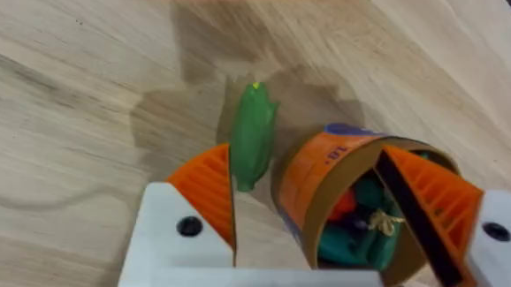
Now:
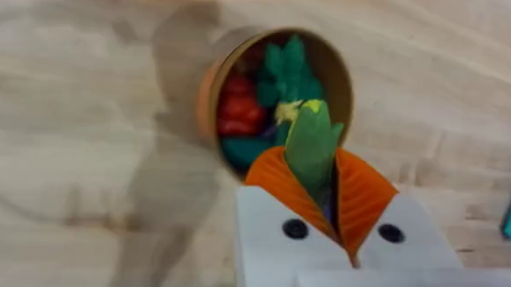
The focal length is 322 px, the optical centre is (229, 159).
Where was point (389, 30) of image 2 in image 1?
[481, 149]
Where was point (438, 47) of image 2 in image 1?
out of view
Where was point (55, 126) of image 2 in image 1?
[147, 167]
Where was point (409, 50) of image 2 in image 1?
[489, 172]
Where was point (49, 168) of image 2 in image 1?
[125, 206]
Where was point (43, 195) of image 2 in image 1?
[109, 231]
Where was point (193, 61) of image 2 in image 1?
[302, 135]
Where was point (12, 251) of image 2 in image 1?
[57, 279]
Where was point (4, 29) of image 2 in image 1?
[137, 59]
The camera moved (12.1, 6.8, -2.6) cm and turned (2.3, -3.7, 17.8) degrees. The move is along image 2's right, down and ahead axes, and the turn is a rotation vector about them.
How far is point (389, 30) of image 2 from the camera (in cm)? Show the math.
Match in image 1: (481, 149)
Lens distortion: small
Without the rotation = (481, 149) rotated by (-2.3, 3.7, -17.8) degrees = (500, 78)
Disparity in x = 500 - 389 = 111 px
Pixels from centre = 500 - 229 = 271 px
Depth = (focal length × move right - pixels from centre × move ahead) / disparity = (322 × 12.1 - 271 × (-2.6)) / 111 = (3896.2 - (-704.6)) / 111 = 4600.8 / 111 = 41.4 cm
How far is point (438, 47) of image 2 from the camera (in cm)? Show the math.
Match in image 1: out of view, so can't triangulate
Depth by eye ≈ 44.7 cm
